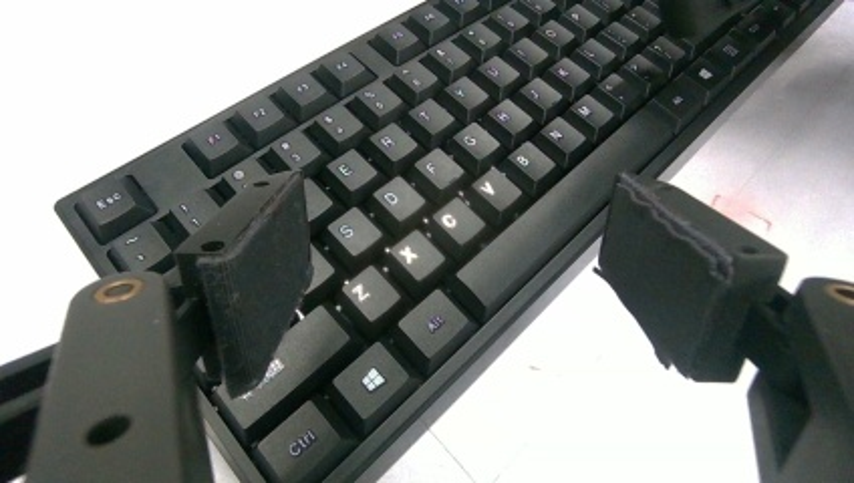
Toward the space bar located at [502, 266], the Shift key located at [315, 351] needs a camera-frame move of 6 centimetres to the right, 2 centimetres up and 2 centimetres forward.
direction to move the Shift key to reach the keyboard located at [460, 129], left or right: right
Sliding the keyboard located at [460, 129] over to the Shift key would move it in the image in this vertical direction: down.
